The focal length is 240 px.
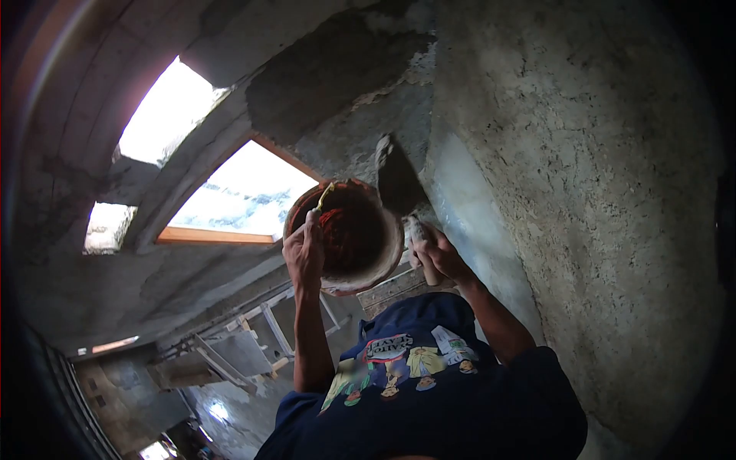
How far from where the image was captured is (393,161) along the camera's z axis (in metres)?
0.43

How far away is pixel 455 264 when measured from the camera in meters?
0.41

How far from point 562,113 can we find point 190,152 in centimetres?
96.0

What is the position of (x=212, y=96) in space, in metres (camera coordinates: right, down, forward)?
(-0.446, -0.372, 0.471)

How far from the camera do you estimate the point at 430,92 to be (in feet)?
3.04

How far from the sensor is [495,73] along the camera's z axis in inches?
17.72

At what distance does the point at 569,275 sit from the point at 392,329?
0.57m

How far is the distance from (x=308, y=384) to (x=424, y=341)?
22.1cm

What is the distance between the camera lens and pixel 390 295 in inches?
31.78

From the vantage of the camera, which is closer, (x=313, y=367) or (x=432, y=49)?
(x=313, y=367)

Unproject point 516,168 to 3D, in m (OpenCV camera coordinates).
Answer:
(0.459, -0.195, 0.633)

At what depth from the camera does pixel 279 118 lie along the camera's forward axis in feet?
2.13

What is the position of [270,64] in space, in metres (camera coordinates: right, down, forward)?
(-0.258, -0.421, 0.454)

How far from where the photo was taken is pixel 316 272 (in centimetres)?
35.8

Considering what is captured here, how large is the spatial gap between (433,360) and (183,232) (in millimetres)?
1206

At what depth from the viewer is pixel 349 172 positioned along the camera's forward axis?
4.348 ft

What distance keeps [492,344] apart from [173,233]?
127.0cm

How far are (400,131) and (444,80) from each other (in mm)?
443

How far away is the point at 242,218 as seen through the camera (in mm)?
1315

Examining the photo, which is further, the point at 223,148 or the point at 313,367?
the point at 223,148
